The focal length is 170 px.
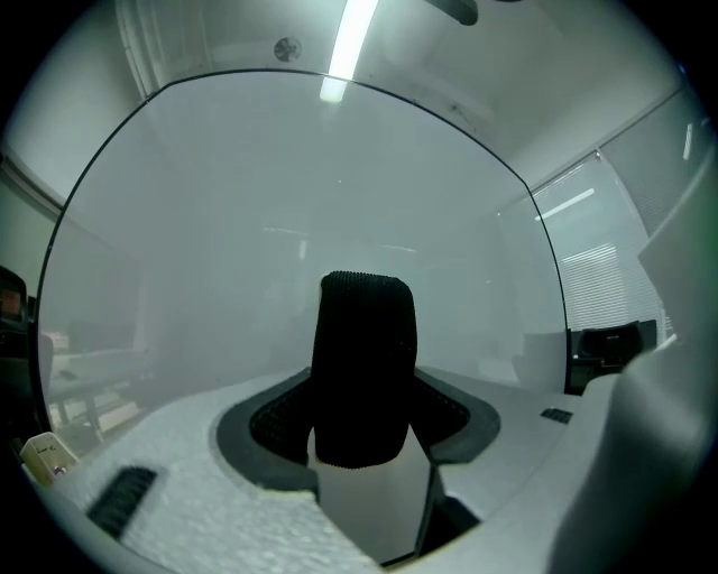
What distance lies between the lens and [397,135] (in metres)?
0.198

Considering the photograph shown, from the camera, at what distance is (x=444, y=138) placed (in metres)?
0.248

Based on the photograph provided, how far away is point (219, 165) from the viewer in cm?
11.7
